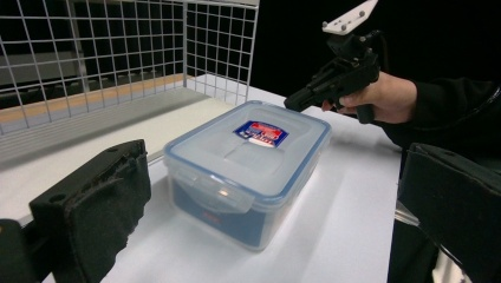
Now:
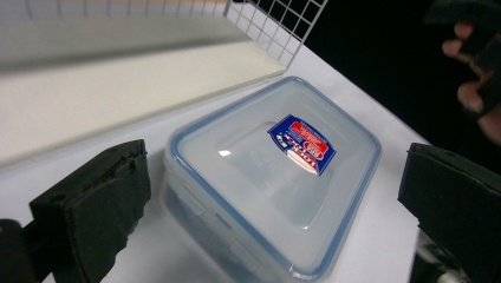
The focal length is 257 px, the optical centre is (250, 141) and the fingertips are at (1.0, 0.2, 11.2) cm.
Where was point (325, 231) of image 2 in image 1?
[285, 174]
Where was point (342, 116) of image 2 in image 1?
[292, 114]
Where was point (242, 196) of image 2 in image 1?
[219, 166]
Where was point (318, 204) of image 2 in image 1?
[277, 163]
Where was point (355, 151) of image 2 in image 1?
[306, 131]
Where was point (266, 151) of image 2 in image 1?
[233, 141]
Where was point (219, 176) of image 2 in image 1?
[201, 159]
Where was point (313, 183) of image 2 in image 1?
[272, 151]
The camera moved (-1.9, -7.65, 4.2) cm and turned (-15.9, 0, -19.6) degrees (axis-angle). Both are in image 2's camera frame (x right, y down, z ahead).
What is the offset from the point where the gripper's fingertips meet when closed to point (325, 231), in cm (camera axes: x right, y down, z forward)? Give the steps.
Same point in image 1: (285, 174)
Lens distortion: small
With the camera's turn undone = (285, 174) rotated by (15.9, 0, 19.6) degrees = (284, 113)
Shift in y = 113 - 231 = -118 px
Pixels from centre = 113 - 141 = -28 px
Depth = (focal length * move down - pixels from centre * move ahead) / shift = (257 * (-7.65) - (-28) * 4.2) / (-118) = (-1966.05 - (-117.6)) / (-118) = -1848.45 / (-118) = 15.7 cm
Right of the camera = (x - centre x) * depth / focal length = (325 - 250) * 15.7 / 257 = 4.6 cm
Down from the camera = (y - centre y) * depth / focal length = (231 - 141) * 15.7 / 257 = 5.5 cm
Offset = (right, down, depth) - fingertips = (4.6, 5.5, 15.7) - (1.0, 0.2, 11.2) = (3.6, 5.3, 4.5) cm
Is that point where the fingertips would close? no
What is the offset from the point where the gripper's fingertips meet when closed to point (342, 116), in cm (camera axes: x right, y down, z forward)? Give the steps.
Same point in image 1: (292, 114)
Lens distortion: small
With the camera's turn undone = (292, 114) rotated by (15.9, 0, 19.6) degrees = (314, 57)
Shift in y = 57 - 116 = -59 px
Pixels from centre = 57 - 141 = -84 px
Depth = (focal length * move down - pixels from centre * move ahead) / shift = (257 * (-7.65) - (-84) * 4.2) / (-59) = (-1966.05 - (-352.8)) / (-59) = -1613.25 / (-59) = 27.3 cm
Right of the camera = (x - centre x) * depth / focal length = (342 - 250) * 27.3 / 257 = 9.8 cm
Down from the camera = (y - centre y) * depth / focal length = (116 - 141) * 27.3 / 257 = -2.7 cm
Offset = (right, down, depth) - fingertips = (9.8, -2.7, 27.3) - (1.0, 0.2, 11.2) = (8.8, -2.9, 16.1) cm
Is that point where the fingertips would close? no
